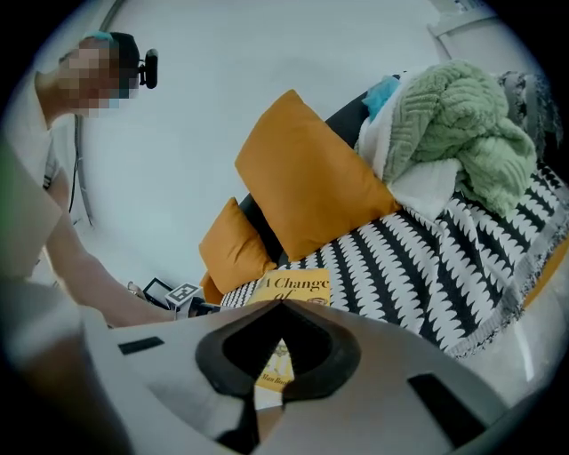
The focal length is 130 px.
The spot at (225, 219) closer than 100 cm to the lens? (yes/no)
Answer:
yes
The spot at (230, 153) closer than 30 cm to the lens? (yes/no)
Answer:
no
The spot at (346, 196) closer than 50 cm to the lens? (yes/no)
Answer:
yes
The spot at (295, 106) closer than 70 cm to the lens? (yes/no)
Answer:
yes
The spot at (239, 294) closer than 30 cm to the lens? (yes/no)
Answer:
no
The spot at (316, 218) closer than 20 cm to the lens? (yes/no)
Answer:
no
